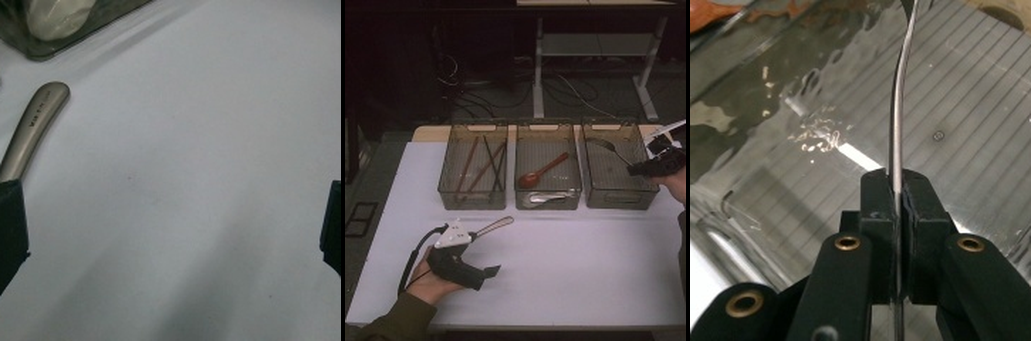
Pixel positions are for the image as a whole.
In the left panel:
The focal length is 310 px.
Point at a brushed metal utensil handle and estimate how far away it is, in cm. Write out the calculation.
Position in the image: (32, 131)
Edge pixels: (18, 126), (40, 139)
Apparent span = √((40 − 18)² + (139 − 126)²) = 26 px
True span ≈ 1.3 cm
Depth = focal length × true span / apparent span = 310 × 1.3 / 26 = 15.5 cm
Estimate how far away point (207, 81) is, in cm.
20.7
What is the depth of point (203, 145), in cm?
17.3
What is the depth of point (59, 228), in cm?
13.6
